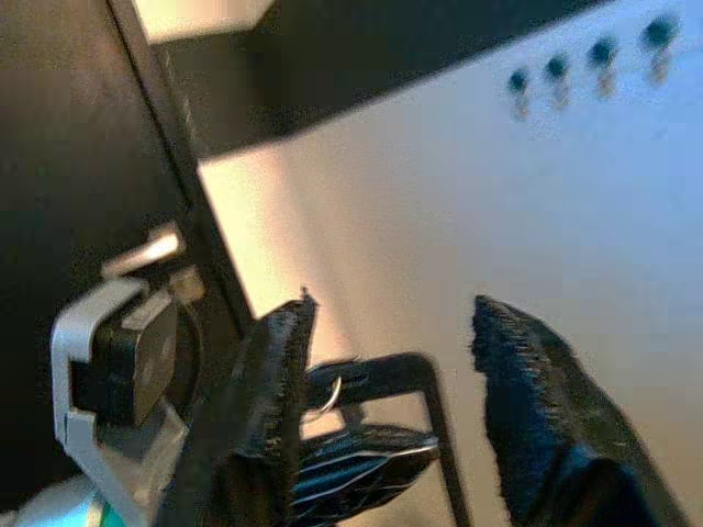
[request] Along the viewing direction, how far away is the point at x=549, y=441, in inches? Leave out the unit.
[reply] 2.8
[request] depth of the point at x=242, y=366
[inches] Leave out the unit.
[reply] 3.2
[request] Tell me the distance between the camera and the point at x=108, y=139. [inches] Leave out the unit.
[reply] 28.8
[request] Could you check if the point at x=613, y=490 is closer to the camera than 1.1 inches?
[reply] no
